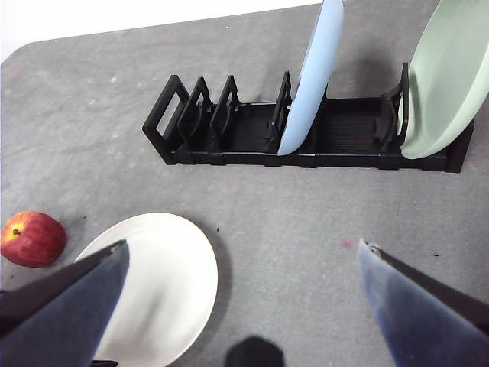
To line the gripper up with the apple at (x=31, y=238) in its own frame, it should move 272mm left and 149mm down.
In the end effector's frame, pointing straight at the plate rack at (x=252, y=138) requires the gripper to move down.
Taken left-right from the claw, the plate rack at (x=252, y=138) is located 4mm right.
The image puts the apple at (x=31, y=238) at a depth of 432mm.
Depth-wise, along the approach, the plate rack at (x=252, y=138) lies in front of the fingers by 382mm.
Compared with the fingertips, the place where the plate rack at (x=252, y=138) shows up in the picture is higher.
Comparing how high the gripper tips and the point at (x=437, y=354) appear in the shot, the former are higher.
